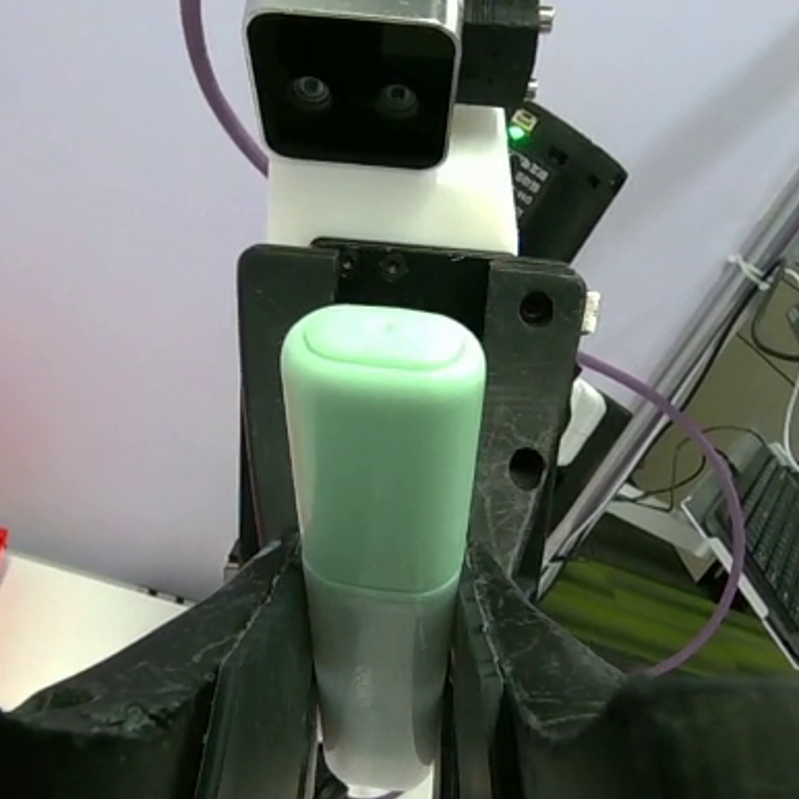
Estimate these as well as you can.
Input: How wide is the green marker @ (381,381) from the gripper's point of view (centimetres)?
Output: 2.2 cm.
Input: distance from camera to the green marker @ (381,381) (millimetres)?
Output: 92 mm.
